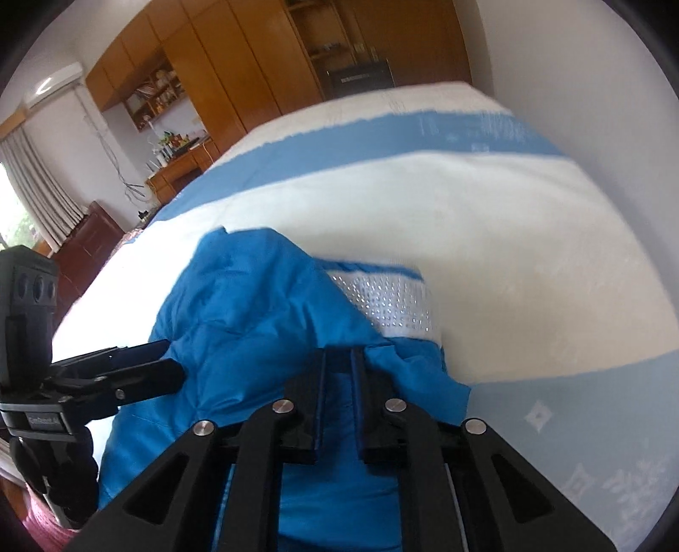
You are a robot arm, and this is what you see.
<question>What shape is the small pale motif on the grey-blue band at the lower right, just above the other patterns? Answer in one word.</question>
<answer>Diamond</answer>
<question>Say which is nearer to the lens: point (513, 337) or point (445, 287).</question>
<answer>point (513, 337)</answer>
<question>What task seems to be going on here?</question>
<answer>Grippers seem to be handling or folding a piece of blue clothing on a bed.</answer>
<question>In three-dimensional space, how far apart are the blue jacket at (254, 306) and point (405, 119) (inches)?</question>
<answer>22.0 inches</answer>
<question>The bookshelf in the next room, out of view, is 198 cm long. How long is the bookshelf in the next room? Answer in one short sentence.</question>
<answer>The bookshelf is 198 cm long.</answer>
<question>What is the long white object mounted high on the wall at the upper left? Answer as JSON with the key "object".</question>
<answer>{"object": "air conditioner"}</answer>
